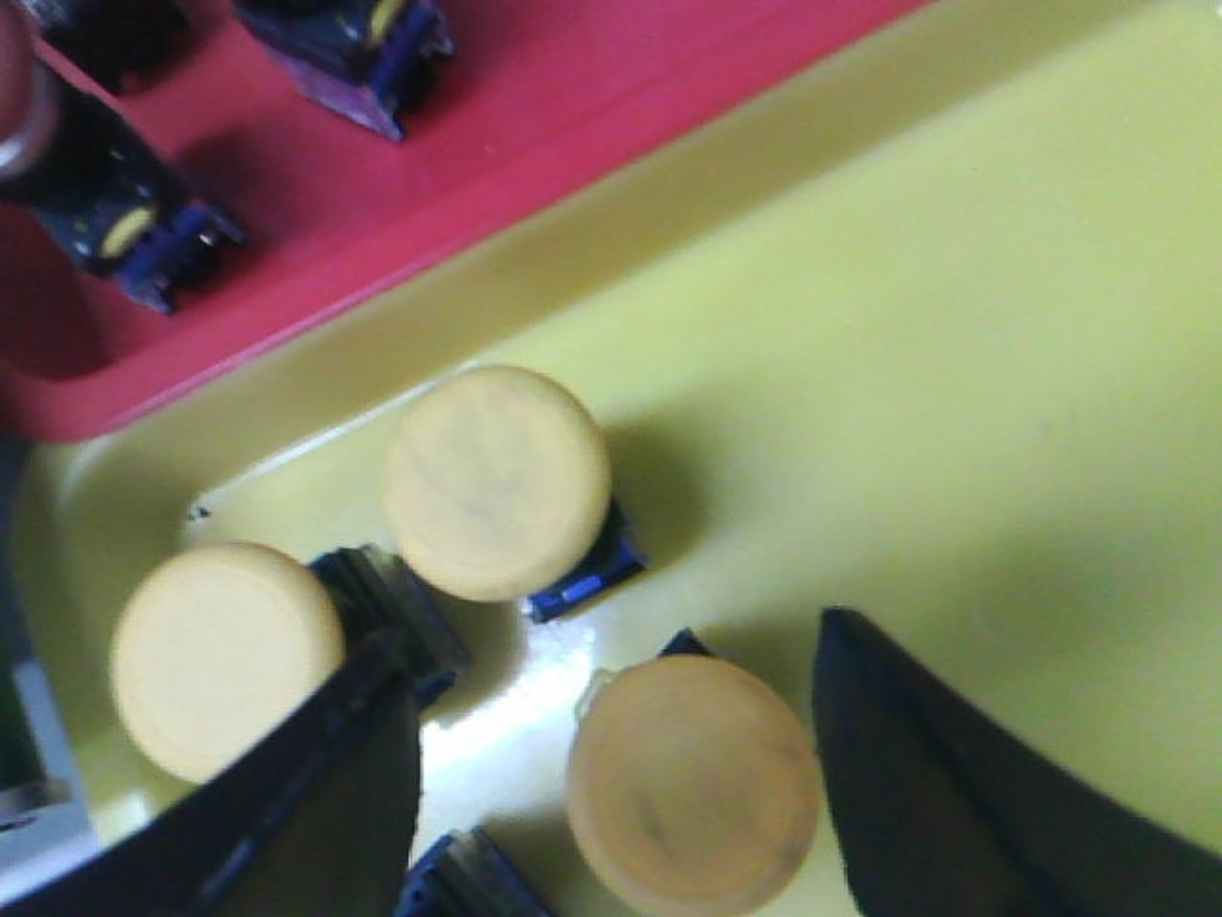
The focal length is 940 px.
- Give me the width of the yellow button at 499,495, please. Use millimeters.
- 37 millimeters
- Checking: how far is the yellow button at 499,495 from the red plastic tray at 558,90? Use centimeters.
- 13.7 centimeters
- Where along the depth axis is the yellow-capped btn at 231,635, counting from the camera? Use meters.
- 0.153 meters
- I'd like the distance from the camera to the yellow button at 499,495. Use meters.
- 0.152 meters
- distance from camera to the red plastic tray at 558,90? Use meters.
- 0.246 meters
